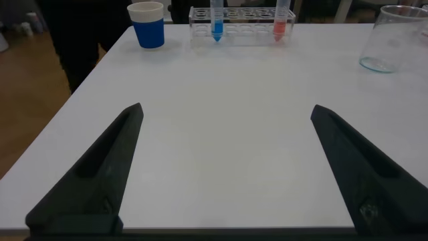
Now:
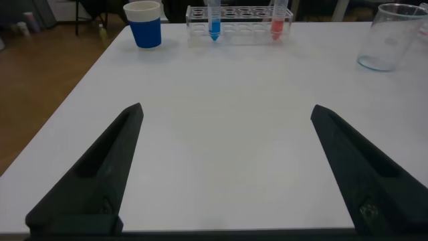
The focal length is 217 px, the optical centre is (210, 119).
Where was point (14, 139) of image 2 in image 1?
[17, 138]
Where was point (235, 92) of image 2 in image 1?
[237, 92]
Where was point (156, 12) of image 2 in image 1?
[159, 13]
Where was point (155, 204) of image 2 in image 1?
[157, 202]
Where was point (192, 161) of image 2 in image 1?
[195, 161]
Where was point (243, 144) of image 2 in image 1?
[244, 144]
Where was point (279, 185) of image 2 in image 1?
[281, 185]
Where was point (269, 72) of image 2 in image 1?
[271, 73]
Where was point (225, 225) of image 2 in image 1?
[227, 224]
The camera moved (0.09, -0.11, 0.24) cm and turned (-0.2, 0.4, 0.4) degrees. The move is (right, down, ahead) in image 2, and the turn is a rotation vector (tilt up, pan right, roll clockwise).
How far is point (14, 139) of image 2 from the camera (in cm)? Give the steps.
Match in image 1: (17, 138)
Lens distortion: small
Without the rotation = (17, 138) rotated by (0.2, -0.4, -0.4) degrees = (14, 139)
Parallax in x = 14 - 14 = 0 px, too small to triangulate
Estimated depth ~ 127.9 cm
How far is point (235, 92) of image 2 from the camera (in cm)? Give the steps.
Match in image 1: (237, 92)
Lens distortion: small
Without the rotation = (237, 92) rotated by (0.2, -0.4, -0.4) degrees = (235, 91)
Parallax in y = 91 - 92 = -1 px, too small to triangulate
Estimated depth ~ 37.9 cm
